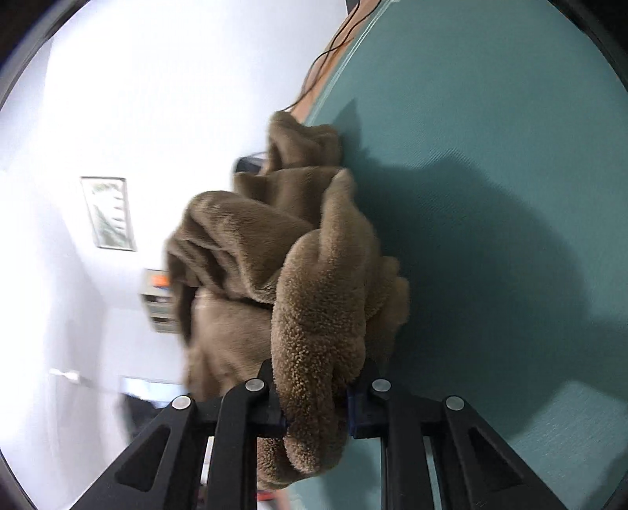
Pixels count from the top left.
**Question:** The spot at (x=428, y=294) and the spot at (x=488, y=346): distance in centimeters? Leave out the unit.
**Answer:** 5.0

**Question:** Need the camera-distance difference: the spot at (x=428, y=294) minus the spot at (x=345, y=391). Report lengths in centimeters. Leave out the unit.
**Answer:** 5.5

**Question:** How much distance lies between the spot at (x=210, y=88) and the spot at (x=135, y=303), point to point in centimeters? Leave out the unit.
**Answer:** 383.0

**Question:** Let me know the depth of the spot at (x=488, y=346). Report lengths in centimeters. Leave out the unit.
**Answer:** 9.4

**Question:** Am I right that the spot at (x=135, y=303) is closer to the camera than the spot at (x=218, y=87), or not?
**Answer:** No

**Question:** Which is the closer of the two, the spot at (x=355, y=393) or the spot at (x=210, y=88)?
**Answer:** spot at (x=355, y=393)

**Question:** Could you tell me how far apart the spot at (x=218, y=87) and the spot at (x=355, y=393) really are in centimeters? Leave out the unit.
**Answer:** 201.4

